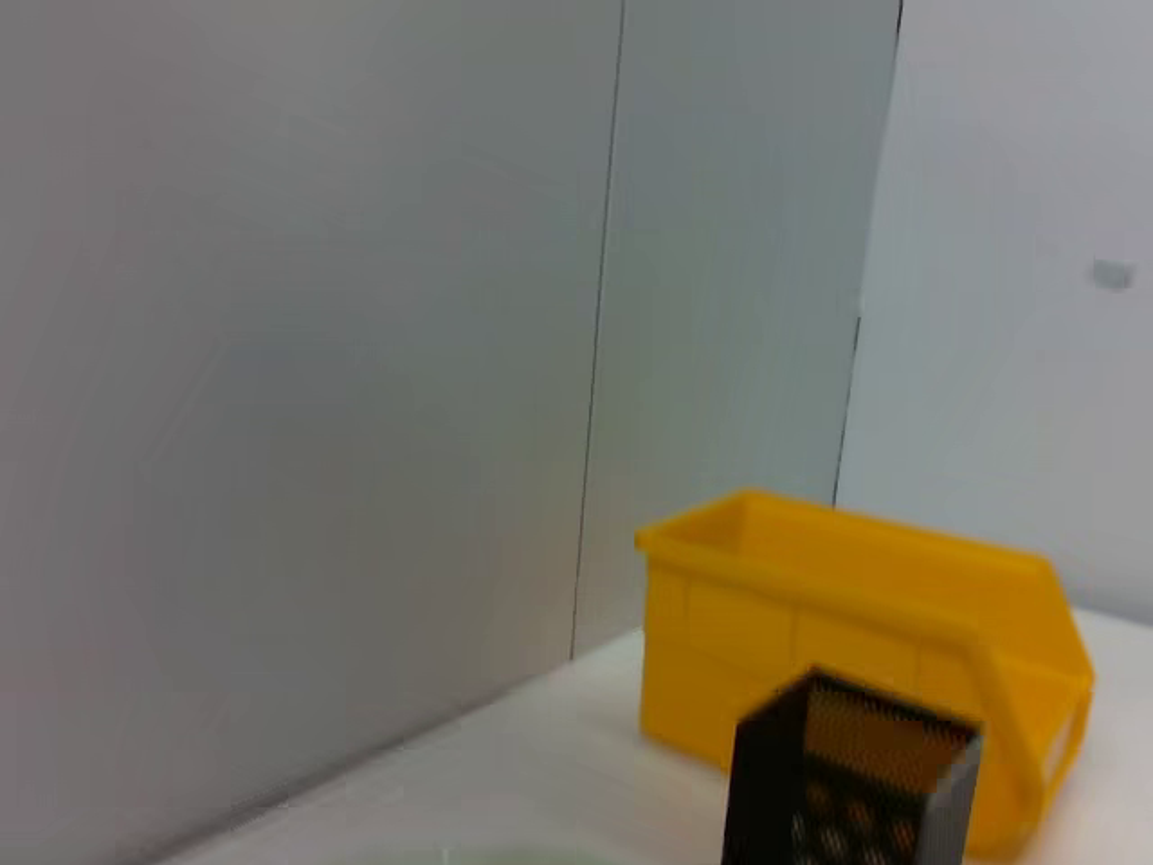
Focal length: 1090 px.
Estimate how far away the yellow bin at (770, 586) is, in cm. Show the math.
True size ~ 23.9 cm
Edges: (646, 622), (1085, 723)
Size in pixels = sqrt((1085 - 646)**2 + (723 - 622)**2) = 450 px
Depth = focal length * true size / size in pixels = 1090 * 23.9 / 450 = 57.9 cm
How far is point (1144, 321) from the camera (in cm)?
87.9
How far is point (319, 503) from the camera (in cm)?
52.7
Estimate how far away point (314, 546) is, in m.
0.529
